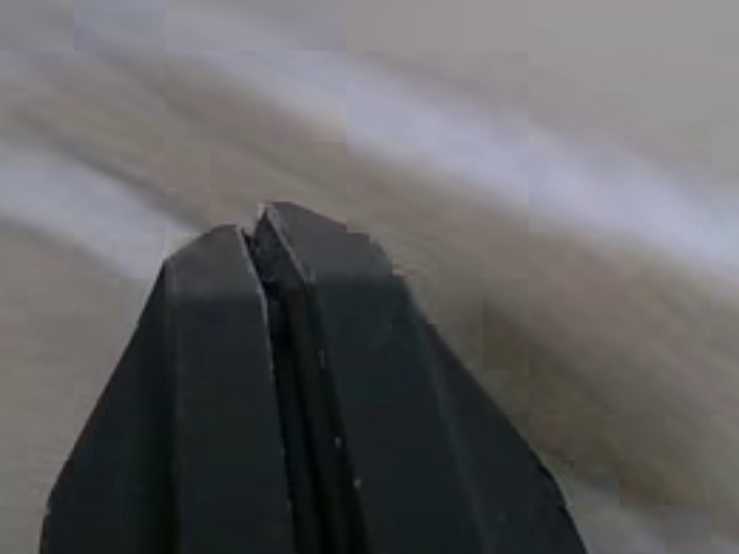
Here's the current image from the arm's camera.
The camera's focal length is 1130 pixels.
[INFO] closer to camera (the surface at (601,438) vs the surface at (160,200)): the surface at (601,438)
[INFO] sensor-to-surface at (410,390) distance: 7.0 centimetres
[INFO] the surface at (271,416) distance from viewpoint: 6.8 centimetres
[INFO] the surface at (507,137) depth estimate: 13.0 centimetres
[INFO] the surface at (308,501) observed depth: 6.6 centimetres
